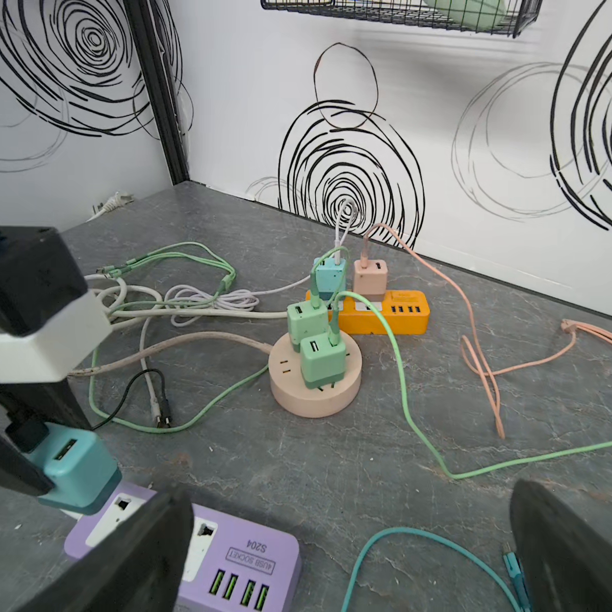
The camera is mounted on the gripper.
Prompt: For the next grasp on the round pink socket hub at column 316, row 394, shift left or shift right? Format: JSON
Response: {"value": "left"}

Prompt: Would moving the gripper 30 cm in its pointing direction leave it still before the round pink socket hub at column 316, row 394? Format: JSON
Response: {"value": false}

